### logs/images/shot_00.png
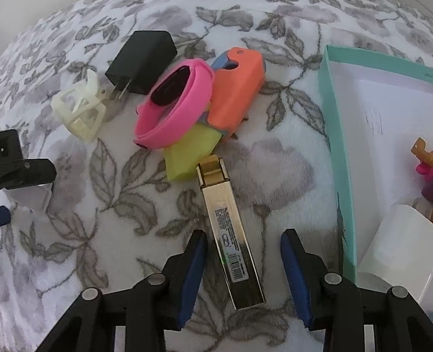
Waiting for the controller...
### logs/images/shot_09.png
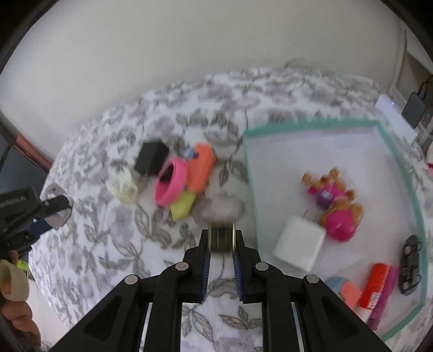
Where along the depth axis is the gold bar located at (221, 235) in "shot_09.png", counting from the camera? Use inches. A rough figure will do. From where the picture was taken, the gold bar located at (221, 235) in "shot_09.png" is about 4 inches away.
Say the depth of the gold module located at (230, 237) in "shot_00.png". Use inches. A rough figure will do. The z-distance from the camera to the gold module located at (230, 237) in "shot_00.png" is 4 inches.
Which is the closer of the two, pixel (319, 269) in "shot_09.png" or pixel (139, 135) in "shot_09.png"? Of the two, pixel (319, 269) in "shot_09.png" and pixel (139, 135) in "shot_09.png", the one nearest the camera is pixel (319, 269) in "shot_09.png".
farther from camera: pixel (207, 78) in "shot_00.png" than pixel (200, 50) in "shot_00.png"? no
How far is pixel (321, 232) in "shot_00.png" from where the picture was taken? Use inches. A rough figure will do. Measured from the camera, pixel (321, 232) in "shot_00.png" is 5 inches away.
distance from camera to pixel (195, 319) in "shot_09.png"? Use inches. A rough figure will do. The z-distance from the camera to pixel (195, 319) in "shot_09.png" is 6 inches.
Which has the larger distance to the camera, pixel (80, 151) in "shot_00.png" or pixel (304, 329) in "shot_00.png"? Of the pair pixel (80, 151) in "shot_00.png" and pixel (304, 329) in "shot_00.png", the one farther out is pixel (80, 151) in "shot_00.png".
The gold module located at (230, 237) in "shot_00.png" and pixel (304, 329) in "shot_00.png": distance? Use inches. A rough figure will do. The segment joining the gold module located at (230, 237) in "shot_00.png" and pixel (304, 329) in "shot_00.png" has a length of 3 inches.
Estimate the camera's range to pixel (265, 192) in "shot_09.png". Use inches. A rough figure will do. The camera is separated from pixel (265, 192) in "shot_09.png" by 7 inches.
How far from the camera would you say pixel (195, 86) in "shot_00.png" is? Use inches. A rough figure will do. The camera is separated from pixel (195, 86) in "shot_00.png" by 5 inches.
